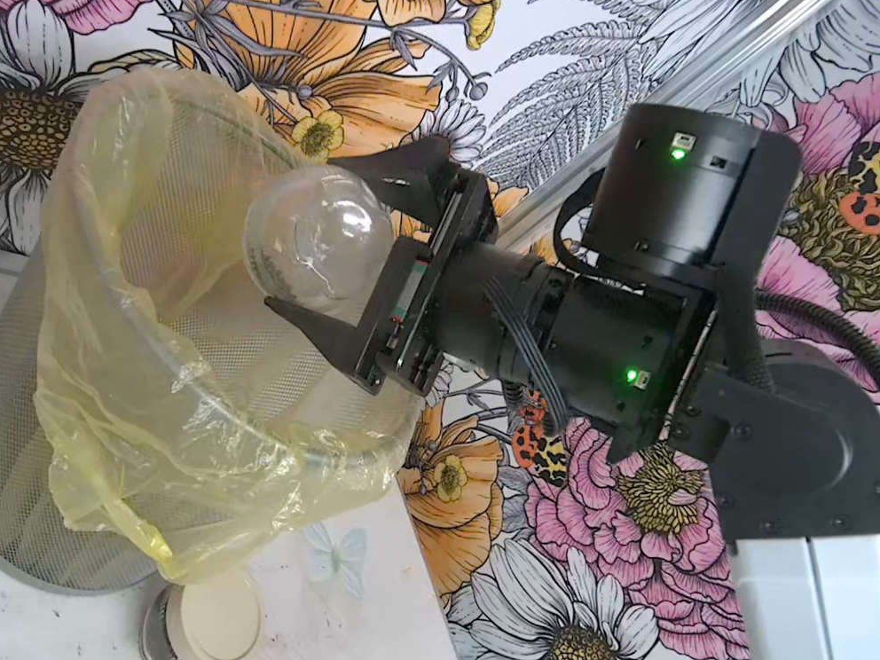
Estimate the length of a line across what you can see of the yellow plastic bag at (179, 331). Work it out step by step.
Real size ≈ 21.8 cm
Edge pixels: (76, 119), (277, 533)
Size in the image = √((277 - 76)² + (533 - 119)²) = 460 px
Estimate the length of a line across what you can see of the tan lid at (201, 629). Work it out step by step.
Real size ≈ 7.4 cm
Edge pixels: (168, 639), (260, 613)
Size in the image = √((260 - 168)² + (639 - 613)²) = 96 px
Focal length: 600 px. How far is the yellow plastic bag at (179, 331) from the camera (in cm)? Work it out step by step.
Distance = focal length × real size / size in the image = 600 × 21.8 / 460 = 28.4 cm
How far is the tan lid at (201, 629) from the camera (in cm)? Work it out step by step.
Distance = focal length × real size / size in the image = 600 × 7.4 / 96 = 46.2 cm
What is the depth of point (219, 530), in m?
0.292
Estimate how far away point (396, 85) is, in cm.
58.7
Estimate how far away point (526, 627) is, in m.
0.779
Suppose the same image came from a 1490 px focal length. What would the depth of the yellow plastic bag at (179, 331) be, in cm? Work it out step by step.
Distance = focal length × real size / size in the image = 1490 × 21.8 / 460 = 70.6 cm
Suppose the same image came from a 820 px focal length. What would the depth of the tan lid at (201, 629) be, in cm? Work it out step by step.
Distance = focal length × real size / size in the image = 820 × 7.4 / 96 = 63.2 cm
